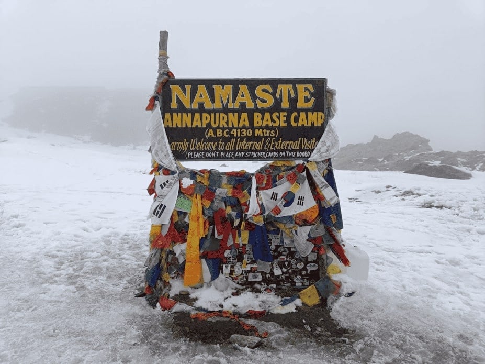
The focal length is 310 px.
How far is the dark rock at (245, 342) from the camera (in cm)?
343.8
